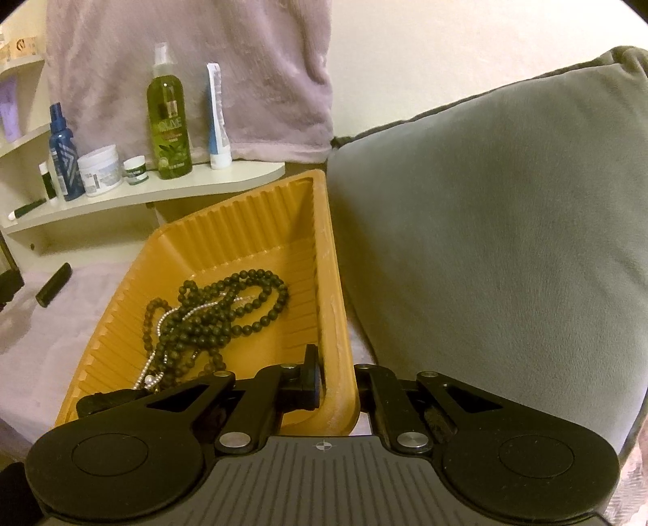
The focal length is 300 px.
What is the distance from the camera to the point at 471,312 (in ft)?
0.558

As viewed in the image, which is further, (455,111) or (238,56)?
(238,56)

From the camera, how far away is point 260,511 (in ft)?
0.123

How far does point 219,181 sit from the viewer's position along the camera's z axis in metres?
0.325

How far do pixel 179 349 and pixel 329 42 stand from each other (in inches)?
15.03

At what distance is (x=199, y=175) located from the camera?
0.341 m

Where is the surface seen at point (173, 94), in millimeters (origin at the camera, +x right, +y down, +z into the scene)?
(-179, -219, 278)

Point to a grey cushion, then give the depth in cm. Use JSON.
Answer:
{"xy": [506, 223], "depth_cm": 14.8}

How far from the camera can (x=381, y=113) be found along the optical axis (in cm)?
39.5

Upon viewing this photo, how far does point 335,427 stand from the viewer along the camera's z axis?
0.086 meters

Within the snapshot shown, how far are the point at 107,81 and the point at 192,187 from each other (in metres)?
0.220

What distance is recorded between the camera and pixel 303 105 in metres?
0.337

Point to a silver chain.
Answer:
[158,325]

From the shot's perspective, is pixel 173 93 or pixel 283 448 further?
pixel 173 93

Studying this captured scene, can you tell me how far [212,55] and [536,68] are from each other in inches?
20.01

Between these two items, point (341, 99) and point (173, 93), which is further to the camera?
point (341, 99)

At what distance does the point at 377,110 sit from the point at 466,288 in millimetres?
337

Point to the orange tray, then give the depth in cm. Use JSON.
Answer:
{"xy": [242, 226], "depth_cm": 28.1}

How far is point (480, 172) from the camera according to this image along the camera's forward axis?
159 millimetres

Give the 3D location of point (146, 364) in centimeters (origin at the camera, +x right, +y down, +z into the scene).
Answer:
(-14.1, 6.8, 20.5)
